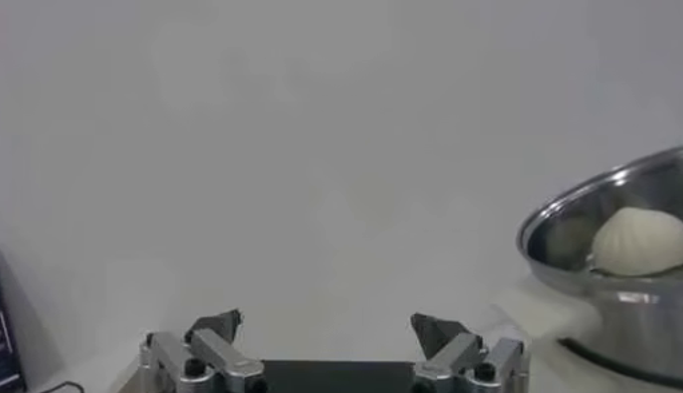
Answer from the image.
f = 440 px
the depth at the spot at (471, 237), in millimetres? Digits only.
694
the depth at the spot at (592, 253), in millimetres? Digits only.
466
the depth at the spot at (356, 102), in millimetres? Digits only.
666
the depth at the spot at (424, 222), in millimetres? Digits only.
690
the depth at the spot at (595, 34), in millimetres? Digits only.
651
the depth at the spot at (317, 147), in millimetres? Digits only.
674
